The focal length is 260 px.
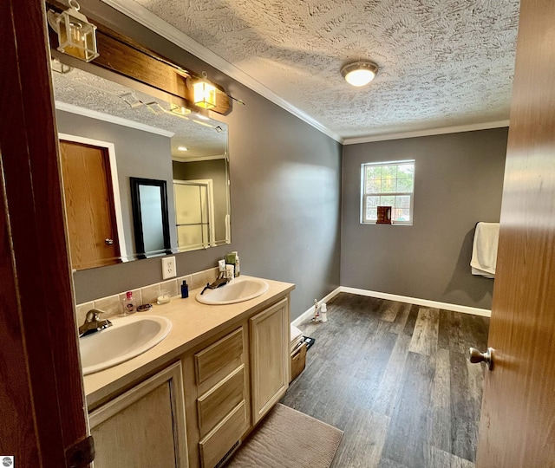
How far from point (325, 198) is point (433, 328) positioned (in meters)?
2.01

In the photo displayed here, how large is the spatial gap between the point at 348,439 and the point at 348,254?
9.13 feet

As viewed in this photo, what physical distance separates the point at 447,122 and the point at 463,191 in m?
0.87

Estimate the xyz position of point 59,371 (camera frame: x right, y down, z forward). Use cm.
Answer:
(-32, 20, 38)

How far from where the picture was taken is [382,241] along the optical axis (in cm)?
384

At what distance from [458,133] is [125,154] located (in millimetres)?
3692

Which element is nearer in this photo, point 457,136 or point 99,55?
point 99,55

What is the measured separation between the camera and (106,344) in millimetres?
1174

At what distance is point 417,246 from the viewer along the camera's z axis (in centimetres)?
363

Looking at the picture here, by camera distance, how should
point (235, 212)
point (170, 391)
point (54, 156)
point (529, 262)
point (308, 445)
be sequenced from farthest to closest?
point (235, 212), point (308, 445), point (170, 391), point (529, 262), point (54, 156)

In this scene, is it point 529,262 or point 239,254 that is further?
point 239,254

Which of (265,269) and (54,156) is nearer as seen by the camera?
(54,156)

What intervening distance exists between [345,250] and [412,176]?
1.42 meters

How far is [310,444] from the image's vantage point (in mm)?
1560

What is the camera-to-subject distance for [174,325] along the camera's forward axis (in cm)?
124

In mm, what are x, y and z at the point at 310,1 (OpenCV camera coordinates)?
(164, -1142, 1278)

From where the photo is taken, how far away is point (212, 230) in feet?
6.24

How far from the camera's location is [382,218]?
3807mm

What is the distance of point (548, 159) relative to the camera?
0.53 meters

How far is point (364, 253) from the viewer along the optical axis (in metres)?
3.99

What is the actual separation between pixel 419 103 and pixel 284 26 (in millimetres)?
1751

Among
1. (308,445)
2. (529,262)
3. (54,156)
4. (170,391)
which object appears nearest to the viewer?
(54,156)

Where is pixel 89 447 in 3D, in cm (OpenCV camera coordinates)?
(-31, 35, 43)
